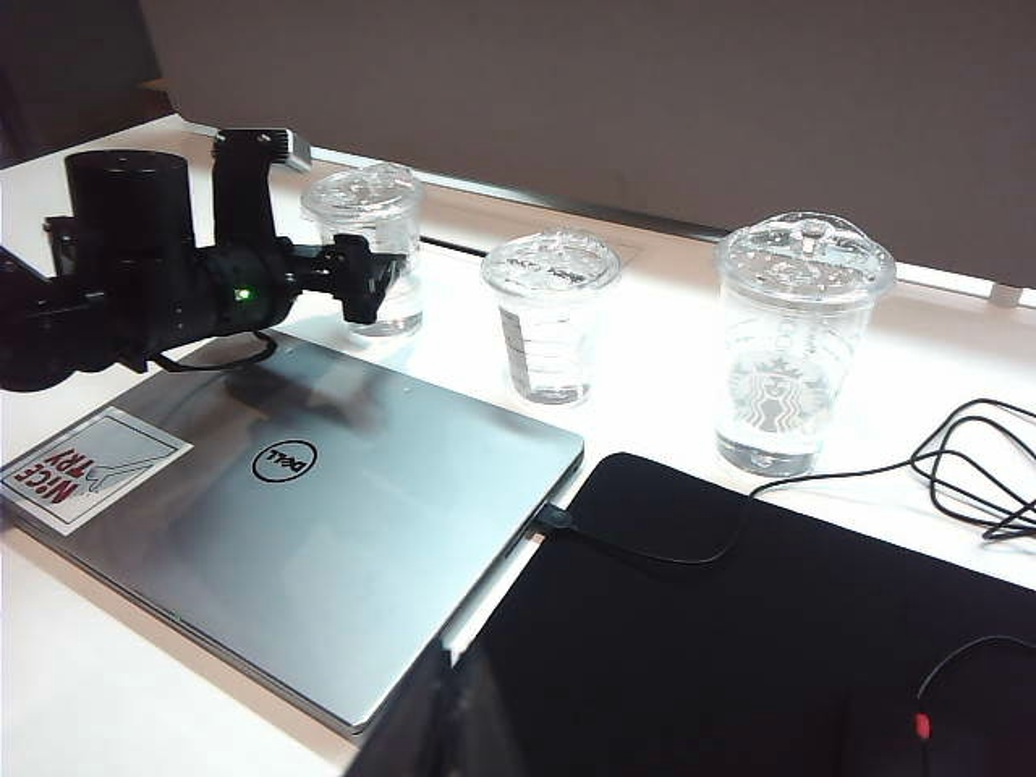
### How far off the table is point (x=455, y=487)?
1.9cm

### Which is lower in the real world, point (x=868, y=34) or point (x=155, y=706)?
point (x=155, y=706)

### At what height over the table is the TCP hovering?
24.5cm

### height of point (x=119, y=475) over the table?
1.9cm

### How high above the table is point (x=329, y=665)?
1.6cm

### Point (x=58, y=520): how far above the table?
1.7cm

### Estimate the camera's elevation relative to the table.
33.1cm

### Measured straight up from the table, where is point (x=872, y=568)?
0.0cm

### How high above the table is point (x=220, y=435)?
1.9cm

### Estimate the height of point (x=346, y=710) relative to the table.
1.5cm

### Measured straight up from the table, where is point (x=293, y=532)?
1.8cm

